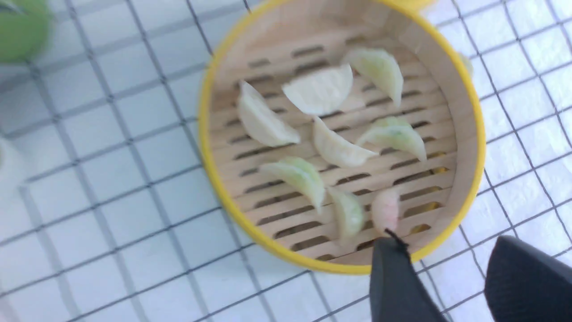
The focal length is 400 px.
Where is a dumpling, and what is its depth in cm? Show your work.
Location: (267, 129)
Edge pixels: (248, 134), (272, 110)
Apparent span = √((272 − 248)² + (134 − 110)²) = 34 px
Actual span ≈ 2.7 cm
Distance from the camera = focal length × actual span / apparent span = 400 × 2.7 / 34 = 31.8 cm
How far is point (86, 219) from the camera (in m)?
0.341
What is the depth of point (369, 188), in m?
0.334
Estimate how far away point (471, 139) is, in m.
0.308
